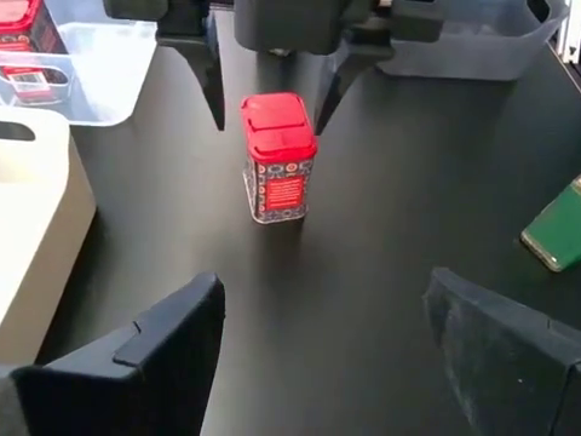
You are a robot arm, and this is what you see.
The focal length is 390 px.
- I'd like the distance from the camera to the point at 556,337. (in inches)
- 2.6 in from the camera.
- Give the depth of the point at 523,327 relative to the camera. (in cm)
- It's roughly 7.0 cm from the lens.
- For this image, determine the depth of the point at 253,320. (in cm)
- That's 28.6 cm.
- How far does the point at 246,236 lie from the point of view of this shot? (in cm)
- Roughly 32.8 cm.
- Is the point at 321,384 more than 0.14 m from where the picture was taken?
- Yes.
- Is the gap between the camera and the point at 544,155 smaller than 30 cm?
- No.
